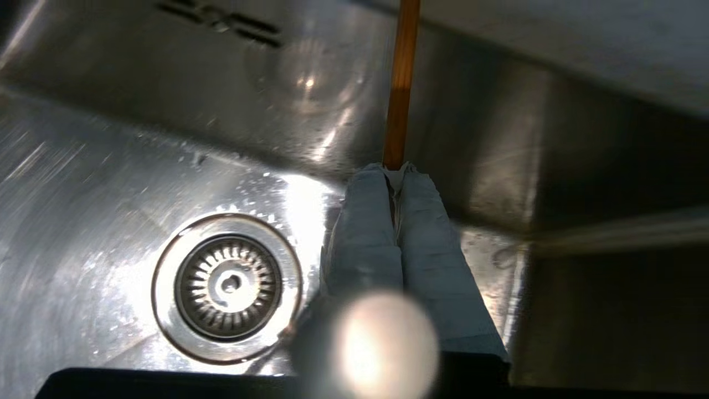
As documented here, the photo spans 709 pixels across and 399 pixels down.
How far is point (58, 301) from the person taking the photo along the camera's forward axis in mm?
276

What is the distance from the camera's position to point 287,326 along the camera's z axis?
290 mm

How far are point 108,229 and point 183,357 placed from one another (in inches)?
4.70

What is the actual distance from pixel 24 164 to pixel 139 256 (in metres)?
0.12

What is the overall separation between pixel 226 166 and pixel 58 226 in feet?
0.46

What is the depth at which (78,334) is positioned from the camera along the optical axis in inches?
10.79

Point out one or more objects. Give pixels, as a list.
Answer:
- brown chopstick (400, 83)

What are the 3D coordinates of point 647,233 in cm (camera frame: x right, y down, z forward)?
(17.8, 1.9, 21.4)

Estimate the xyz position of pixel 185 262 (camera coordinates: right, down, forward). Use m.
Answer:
(-0.137, 0.049, 0.287)

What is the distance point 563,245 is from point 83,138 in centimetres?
39.8

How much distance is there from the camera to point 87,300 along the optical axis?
278 millimetres

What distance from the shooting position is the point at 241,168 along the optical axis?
303 mm

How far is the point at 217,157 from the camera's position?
0.30 metres

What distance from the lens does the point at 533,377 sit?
27.5cm

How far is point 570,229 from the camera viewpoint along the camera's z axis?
263 mm
